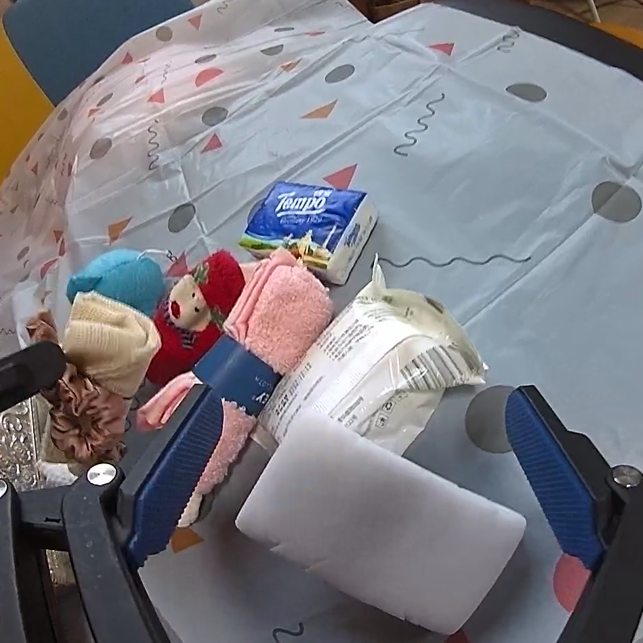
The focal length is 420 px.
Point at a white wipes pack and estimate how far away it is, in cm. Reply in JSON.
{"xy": [379, 368], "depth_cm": 16.5}
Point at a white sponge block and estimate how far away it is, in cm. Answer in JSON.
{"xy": [379, 524], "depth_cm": 12.9}
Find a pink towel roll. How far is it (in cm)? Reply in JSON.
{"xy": [278, 321], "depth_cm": 19.7}
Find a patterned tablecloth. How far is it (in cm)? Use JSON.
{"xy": [576, 179], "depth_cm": 22.0}
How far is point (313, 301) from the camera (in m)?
0.207
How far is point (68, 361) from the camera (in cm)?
15.3
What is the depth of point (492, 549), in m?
0.121
